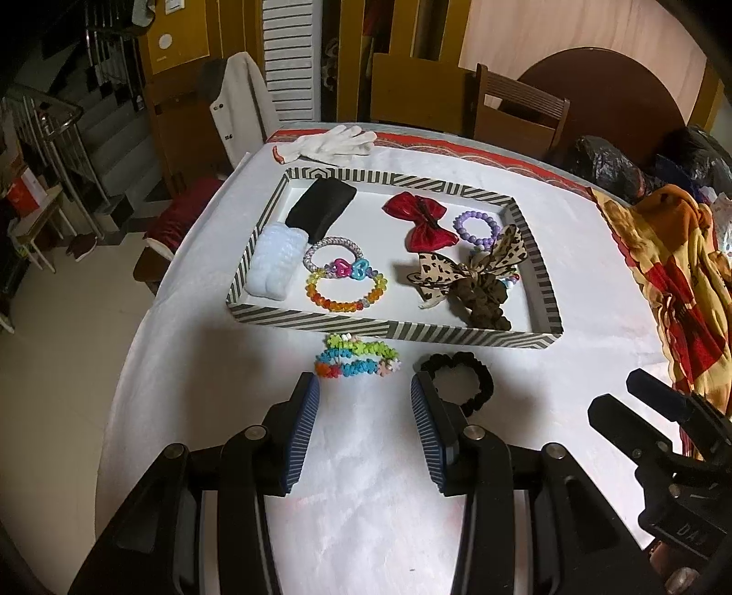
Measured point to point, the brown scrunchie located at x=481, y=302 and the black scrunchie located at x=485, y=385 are 8.0cm apart.
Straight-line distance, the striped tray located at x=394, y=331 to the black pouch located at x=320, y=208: 17.0cm.
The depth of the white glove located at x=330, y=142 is 44.5cm.
